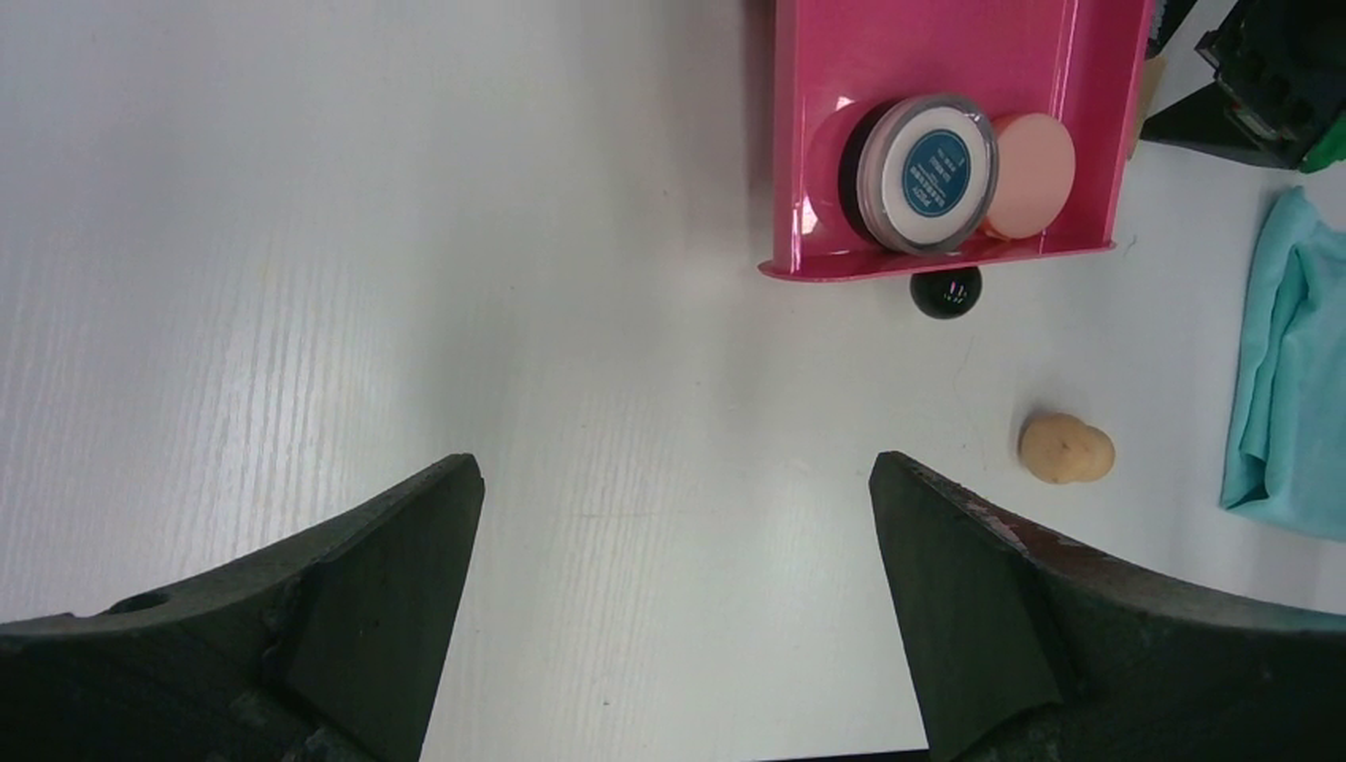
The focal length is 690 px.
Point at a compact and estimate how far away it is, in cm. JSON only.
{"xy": [929, 167], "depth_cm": 27.6}
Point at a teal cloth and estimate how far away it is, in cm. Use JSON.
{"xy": [1286, 383], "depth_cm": 45.0}
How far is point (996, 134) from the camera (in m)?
0.283
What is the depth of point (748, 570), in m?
0.334
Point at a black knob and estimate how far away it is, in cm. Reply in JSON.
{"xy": [946, 289], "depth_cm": 29.5}
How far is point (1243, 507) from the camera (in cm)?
44.9
